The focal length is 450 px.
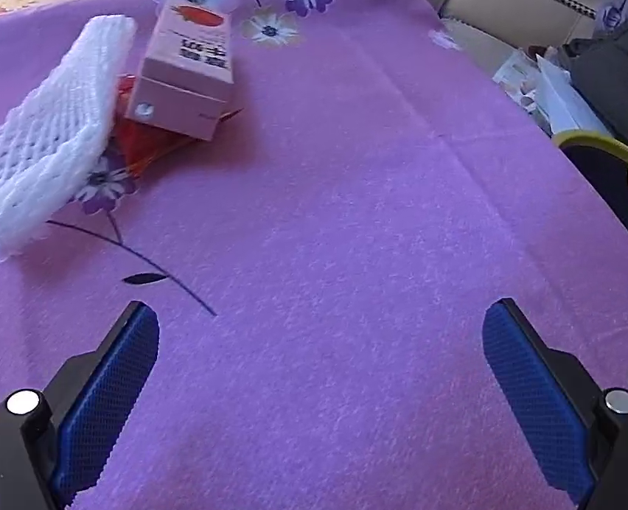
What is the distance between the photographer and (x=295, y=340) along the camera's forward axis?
0.200 meters

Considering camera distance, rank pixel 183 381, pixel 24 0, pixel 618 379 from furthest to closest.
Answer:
pixel 24 0 > pixel 618 379 > pixel 183 381

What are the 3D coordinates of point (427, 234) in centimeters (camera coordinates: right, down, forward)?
(6.4, -1.1, 24.9)

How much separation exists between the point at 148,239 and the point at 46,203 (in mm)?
56

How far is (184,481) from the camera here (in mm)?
155

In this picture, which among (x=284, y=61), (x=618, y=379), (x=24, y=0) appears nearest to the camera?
(x=618, y=379)

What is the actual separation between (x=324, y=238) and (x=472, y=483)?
14.1cm

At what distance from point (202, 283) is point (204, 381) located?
4.8cm

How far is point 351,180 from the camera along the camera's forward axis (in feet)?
0.866

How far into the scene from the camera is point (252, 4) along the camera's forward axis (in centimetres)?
34.8

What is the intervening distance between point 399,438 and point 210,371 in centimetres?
8.4

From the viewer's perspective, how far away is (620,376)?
0.696 ft

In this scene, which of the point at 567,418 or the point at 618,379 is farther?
the point at 618,379

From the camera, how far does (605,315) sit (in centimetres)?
23.6

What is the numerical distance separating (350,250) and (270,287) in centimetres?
4.8

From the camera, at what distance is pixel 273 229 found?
23.3 centimetres

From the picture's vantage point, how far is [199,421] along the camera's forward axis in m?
0.171

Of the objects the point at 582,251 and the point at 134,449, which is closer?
the point at 134,449

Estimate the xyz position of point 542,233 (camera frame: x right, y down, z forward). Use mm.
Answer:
(148, -10, 268)

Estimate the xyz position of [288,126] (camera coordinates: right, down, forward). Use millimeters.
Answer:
(-16, -82, 282)

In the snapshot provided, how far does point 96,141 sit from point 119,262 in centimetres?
5.8

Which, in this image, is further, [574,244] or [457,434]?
[574,244]

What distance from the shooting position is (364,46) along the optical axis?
0.362 m
